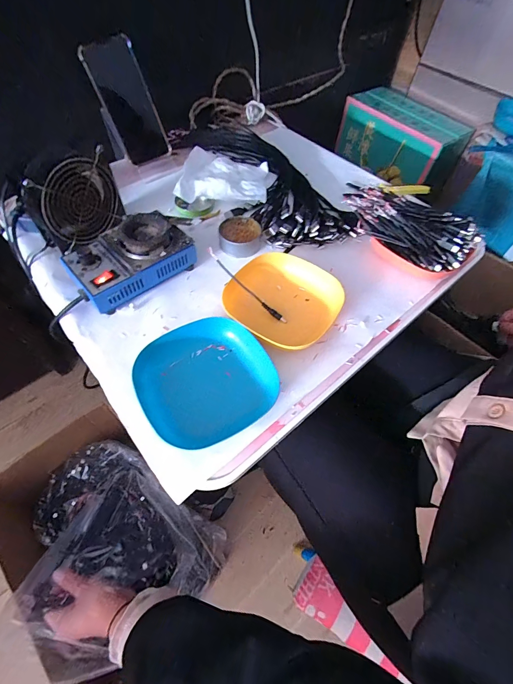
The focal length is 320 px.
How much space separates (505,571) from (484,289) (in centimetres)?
80.3

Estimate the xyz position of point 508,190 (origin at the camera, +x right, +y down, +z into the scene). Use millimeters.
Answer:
(521, -312, 655)

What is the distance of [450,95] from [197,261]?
0.884 meters

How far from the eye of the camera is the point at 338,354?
0.394 metres

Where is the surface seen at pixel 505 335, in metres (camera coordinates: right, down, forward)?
(0.443, -0.012, 0.565)

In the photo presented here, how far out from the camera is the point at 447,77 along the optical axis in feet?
2.704

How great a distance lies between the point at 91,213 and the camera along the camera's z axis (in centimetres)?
45.6

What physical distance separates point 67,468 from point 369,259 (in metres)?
0.733

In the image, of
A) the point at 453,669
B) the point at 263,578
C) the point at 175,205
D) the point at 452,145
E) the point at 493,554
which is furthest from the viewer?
the point at 452,145

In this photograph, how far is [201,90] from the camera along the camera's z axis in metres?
0.635

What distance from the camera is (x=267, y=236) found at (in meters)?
0.494

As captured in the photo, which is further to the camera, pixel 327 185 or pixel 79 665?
pixel 327 185

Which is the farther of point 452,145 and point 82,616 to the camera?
point 452,145

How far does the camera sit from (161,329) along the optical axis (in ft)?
1.317

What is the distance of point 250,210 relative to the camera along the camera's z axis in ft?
1.750

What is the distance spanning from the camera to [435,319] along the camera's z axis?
0.636 metres

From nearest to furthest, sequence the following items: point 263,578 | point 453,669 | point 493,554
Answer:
point 453,669 < point 493,554 < point 263,578

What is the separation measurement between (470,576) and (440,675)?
0.049 metres

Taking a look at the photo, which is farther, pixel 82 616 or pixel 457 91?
pixel 457 91

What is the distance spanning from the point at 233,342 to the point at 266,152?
0.429m

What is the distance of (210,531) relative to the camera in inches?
20.48

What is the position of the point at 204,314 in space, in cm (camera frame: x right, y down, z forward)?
(-6.9, -3.6, 42.6)

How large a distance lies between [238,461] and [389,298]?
0.303m
